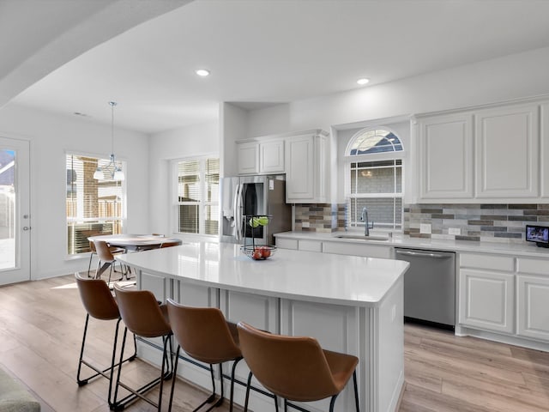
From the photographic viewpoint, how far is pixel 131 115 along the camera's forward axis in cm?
535

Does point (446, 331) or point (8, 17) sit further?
point (446, 331)

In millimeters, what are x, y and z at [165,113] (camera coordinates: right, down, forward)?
(-1873, -1592, 5242)

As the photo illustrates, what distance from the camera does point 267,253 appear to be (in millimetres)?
2291

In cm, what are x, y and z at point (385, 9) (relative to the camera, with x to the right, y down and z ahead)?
(89, -156, 242)

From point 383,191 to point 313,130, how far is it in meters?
1.27

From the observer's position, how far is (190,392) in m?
2.12

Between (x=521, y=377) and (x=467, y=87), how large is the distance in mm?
2843

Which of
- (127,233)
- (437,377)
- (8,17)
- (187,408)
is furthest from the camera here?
(127,233)

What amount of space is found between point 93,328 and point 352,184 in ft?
12.0

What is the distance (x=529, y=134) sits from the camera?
2867mm

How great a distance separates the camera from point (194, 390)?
2.15 metres

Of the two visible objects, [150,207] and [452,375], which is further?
[150,207]

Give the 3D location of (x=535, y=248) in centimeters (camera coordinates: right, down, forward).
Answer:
(245, 40, 285)

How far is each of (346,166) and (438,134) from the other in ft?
4.54

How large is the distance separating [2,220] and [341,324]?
5.60 meters

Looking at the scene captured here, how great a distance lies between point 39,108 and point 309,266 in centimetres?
537

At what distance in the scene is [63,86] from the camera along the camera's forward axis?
13.1 feet

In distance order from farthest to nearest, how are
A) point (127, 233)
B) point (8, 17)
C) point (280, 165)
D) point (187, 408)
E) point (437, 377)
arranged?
point (127, 233)
point (280, 165)
point (437, 377)
point (187, 408)
point (8, 17)

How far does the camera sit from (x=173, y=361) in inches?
90.4

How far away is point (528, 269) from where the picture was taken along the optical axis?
2658 millimetres

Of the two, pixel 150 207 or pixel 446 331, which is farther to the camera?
pixel 150 207

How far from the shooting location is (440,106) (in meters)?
3.52
